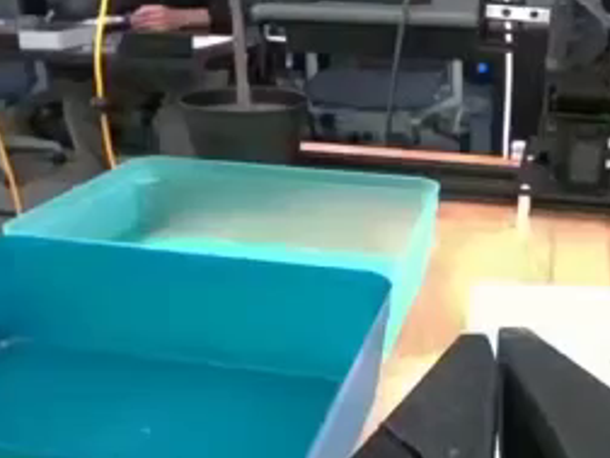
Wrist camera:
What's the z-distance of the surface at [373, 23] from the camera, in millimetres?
1067 mm.
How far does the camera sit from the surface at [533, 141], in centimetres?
83.5 cm.
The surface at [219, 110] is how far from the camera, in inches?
27.8 in.
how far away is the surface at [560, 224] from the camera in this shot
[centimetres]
69.6 cm.
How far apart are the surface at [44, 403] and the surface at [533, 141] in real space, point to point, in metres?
0.582 m.
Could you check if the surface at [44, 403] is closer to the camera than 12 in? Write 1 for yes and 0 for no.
0
